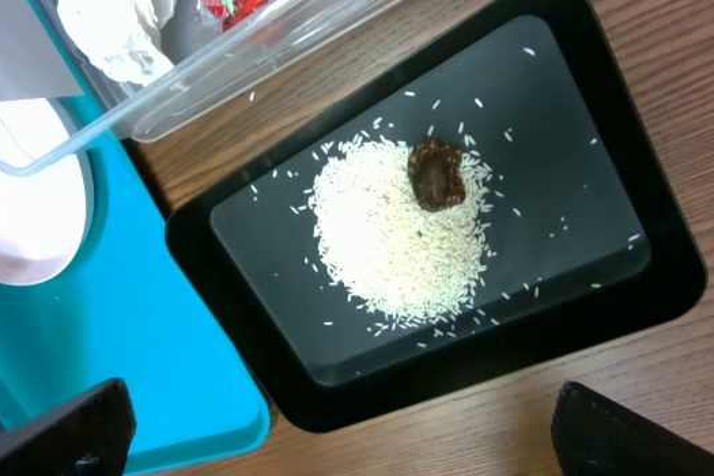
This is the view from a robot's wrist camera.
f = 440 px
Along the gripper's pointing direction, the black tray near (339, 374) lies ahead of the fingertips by 19.7 cm.
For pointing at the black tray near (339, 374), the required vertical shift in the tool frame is down.
